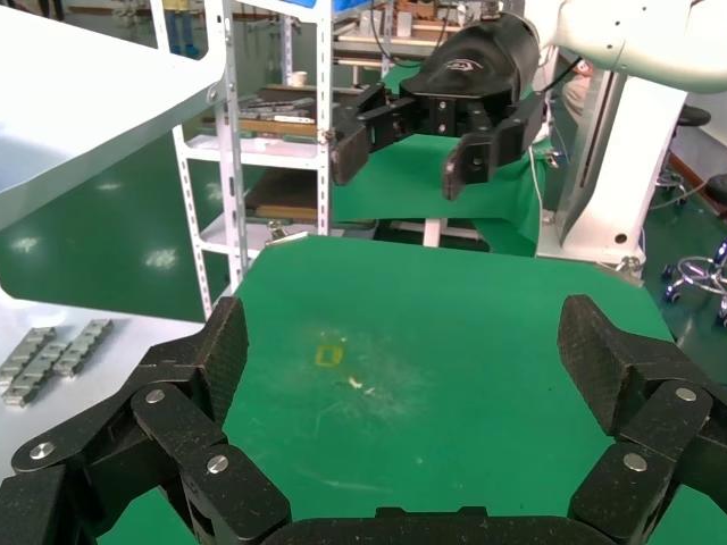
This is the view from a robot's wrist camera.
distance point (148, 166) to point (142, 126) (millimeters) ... 2869
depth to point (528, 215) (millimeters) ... 1241
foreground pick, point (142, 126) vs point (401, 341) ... point (142, 126)
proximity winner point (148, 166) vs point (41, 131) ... point (41, 131)
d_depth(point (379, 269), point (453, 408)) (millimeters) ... 215
